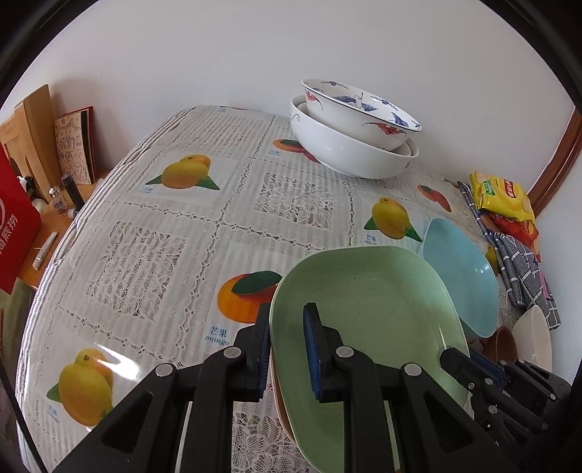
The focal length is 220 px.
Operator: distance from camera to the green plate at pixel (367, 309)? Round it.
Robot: Around 15 cm.
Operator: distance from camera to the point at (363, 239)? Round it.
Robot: Around 22 cm.
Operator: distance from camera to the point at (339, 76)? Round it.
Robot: Around 30 cm.
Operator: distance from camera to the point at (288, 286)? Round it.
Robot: Around 14 cm.
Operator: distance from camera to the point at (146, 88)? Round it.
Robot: Around 30 cm.
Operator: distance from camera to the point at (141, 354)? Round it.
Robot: Around 12 cm.
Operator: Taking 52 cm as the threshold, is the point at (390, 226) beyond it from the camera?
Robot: No
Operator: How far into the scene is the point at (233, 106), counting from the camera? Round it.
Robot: 35 cm or so.
